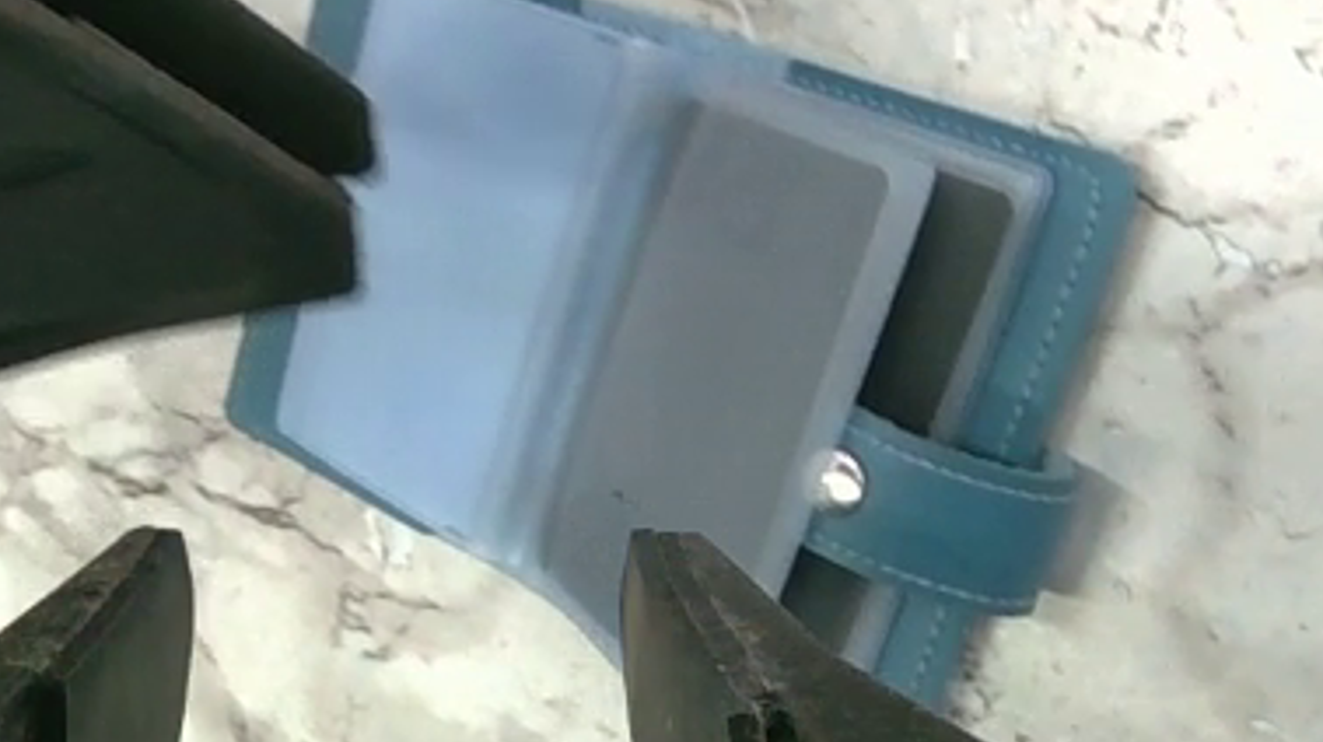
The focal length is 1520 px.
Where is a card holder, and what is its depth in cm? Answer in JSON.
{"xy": [722, 313], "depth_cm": 23.1}
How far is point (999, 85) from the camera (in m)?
0.222
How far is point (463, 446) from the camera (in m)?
0.272
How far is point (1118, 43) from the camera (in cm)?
21.1
